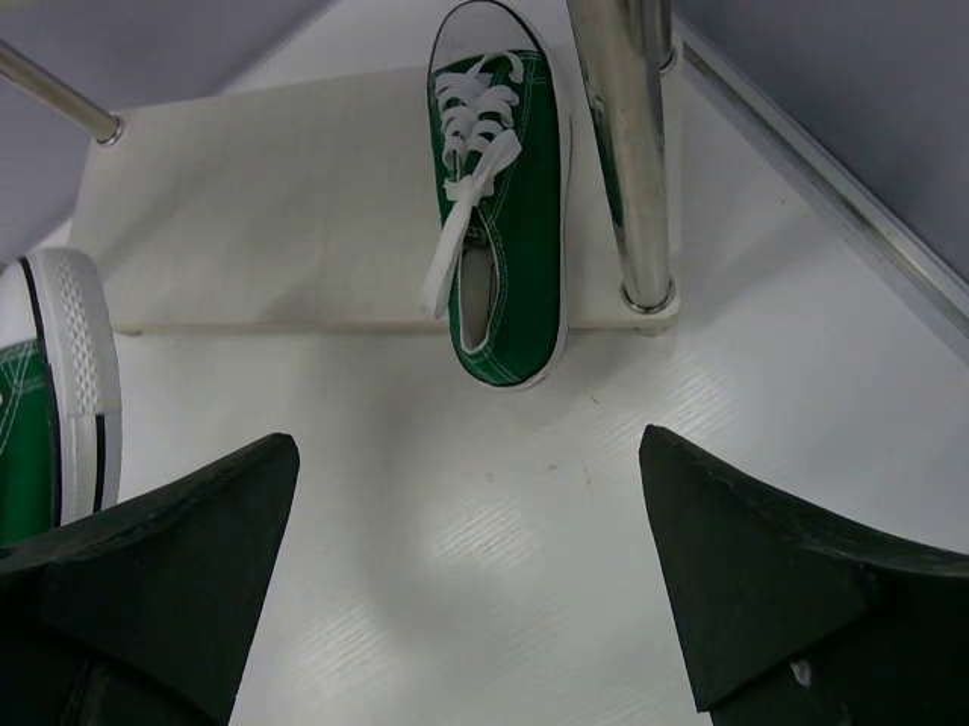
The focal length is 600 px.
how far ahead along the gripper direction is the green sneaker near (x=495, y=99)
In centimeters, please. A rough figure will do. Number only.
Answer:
26
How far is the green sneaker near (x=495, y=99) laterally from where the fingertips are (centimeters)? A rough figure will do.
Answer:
1 right
